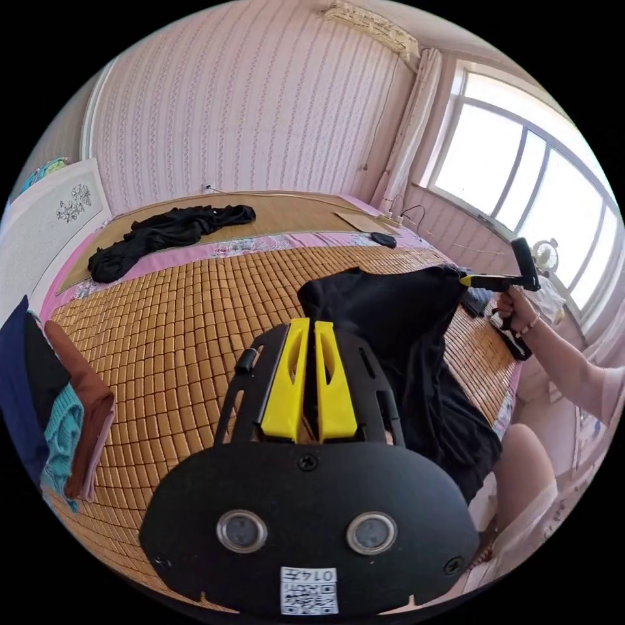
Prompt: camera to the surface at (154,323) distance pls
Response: 338mm

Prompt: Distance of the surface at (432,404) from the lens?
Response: 322mm

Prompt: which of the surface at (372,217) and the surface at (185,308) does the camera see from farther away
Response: the surface at (372,217)

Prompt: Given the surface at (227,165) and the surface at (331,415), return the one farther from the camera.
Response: the surface at (227,165)

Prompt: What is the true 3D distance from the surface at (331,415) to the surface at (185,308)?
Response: 460mm

